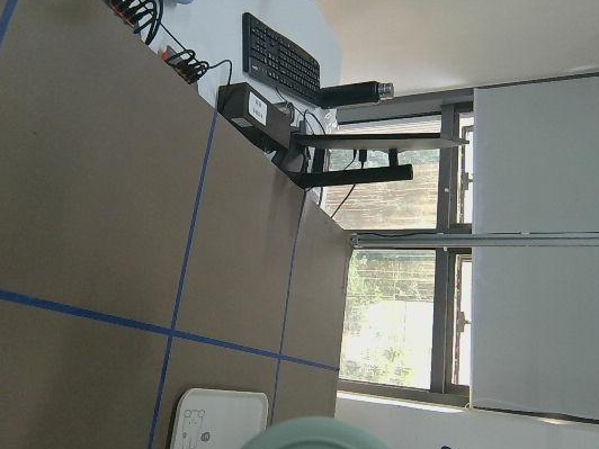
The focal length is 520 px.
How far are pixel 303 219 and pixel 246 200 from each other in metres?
0.27

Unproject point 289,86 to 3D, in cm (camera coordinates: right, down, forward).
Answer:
(-2.6, -37.3, 140.5)

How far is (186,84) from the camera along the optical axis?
0.85 meters

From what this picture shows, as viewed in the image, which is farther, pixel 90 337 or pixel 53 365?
pixel 90 337

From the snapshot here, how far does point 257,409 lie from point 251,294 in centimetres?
23.5

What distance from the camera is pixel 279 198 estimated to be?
116.0 centimetres

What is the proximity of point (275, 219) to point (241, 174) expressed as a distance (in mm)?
165

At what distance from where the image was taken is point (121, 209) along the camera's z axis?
2.355ft

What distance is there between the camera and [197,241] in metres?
0.88

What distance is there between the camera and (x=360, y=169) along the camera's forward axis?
1.36 meters

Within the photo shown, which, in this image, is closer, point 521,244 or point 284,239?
point 284,239

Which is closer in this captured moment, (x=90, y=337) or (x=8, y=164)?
(x=8, y=164)

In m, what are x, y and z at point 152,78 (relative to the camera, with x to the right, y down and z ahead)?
(-0.221, -0.220, 0.776)

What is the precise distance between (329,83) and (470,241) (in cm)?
67.0

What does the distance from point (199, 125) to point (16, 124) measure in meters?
0.35

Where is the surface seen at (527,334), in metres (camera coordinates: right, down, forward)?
(1.053, 0.511, 2.460)

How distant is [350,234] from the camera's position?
158.5 centimetres

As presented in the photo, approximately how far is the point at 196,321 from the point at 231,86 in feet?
1.71

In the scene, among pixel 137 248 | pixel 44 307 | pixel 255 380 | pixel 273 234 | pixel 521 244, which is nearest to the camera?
pixel 44 307

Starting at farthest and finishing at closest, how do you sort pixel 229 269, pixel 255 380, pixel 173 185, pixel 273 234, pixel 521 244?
pixel 521 244
pixel 273 234
pixel 255 380
pixel 229 269
pixel 173 185

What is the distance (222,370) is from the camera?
946 millimetres

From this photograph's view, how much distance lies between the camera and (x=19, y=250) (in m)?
0.57

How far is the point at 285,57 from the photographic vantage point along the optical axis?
138.2 centimetres
